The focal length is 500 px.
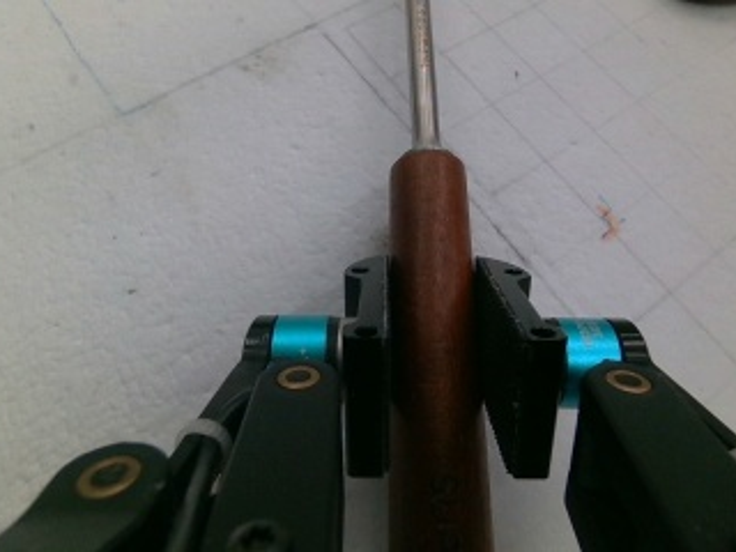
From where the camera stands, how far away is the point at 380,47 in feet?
0.50

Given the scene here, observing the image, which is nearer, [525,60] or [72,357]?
[72,357]

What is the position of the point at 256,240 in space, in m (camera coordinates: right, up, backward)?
(-0.028, 0.009, -0.127)

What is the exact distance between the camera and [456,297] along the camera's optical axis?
0.09 meters

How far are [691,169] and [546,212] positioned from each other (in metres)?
0.05

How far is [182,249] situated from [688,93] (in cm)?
15.6

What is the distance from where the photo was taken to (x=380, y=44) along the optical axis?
0.15 metres

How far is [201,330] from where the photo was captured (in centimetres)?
11.8

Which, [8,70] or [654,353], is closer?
[654,353]

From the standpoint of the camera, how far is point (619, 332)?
79mm

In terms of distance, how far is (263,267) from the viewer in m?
0.12

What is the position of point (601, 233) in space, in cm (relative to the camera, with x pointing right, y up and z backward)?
(6.3, 1.1, -13.2)

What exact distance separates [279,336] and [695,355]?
4.08 inches

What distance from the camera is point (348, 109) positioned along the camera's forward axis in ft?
0.47

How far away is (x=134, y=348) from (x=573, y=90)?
0.14 metres

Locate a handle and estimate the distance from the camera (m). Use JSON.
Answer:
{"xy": [431, 346], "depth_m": 0.089}

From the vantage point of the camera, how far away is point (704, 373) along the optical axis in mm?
118

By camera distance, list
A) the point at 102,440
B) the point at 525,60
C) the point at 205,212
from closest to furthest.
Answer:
the point at 102,440 → the point at 205,212 → the point at 525,60
